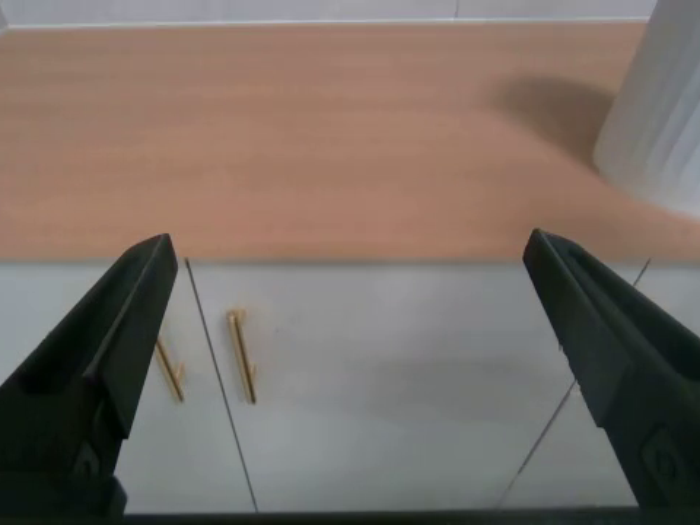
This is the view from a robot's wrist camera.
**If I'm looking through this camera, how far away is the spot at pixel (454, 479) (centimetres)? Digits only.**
73

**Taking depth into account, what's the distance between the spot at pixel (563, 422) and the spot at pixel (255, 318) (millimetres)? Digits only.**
404

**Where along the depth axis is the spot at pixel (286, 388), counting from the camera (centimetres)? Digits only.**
51

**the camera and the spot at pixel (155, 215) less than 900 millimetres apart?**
yes

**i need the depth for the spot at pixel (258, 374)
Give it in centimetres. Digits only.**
49

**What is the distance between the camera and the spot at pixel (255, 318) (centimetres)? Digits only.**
42

